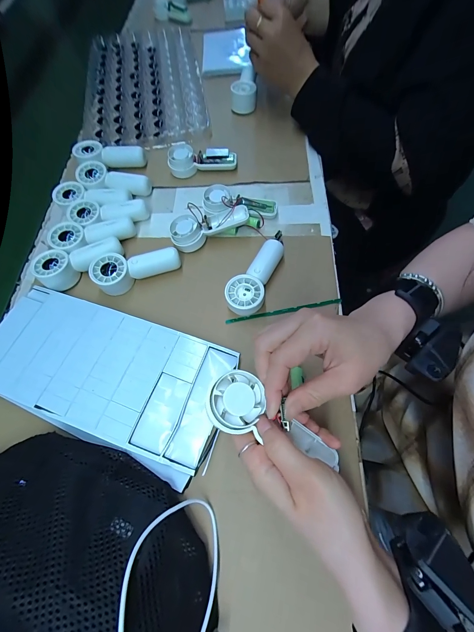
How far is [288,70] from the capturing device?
16.07 inches

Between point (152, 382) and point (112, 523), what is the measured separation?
0.398 ft

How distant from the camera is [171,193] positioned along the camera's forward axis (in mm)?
438

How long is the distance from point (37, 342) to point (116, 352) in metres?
0.101

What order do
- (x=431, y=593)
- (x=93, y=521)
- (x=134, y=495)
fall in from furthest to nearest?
(x=134, y=495) > (x=93, y=521) > (x=431, y=593)

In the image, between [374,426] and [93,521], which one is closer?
[93,521]

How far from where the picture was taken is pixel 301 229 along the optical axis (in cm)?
38.8

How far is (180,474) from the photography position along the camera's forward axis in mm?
262

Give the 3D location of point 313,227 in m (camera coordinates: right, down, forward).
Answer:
(0.111, -0.129, 0.389)

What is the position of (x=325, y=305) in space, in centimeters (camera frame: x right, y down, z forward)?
(11.2, -1.3, 33.7)

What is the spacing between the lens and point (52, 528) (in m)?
0.204

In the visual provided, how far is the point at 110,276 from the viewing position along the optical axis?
0.335m

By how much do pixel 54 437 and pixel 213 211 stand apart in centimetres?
33.4

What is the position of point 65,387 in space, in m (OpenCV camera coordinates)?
(-0.186, 0.078, 0.289)

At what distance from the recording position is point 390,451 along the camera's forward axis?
33.5 centimetres

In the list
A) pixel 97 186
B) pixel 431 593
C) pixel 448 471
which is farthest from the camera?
pixel 97 186

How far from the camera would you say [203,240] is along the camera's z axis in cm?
38.1

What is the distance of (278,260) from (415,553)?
291mm

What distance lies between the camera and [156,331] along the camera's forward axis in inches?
12.33

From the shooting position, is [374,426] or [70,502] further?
[374,426]

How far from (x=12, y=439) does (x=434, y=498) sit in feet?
1.550

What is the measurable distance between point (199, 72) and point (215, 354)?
1.941 feet

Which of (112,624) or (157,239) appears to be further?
(157,239)
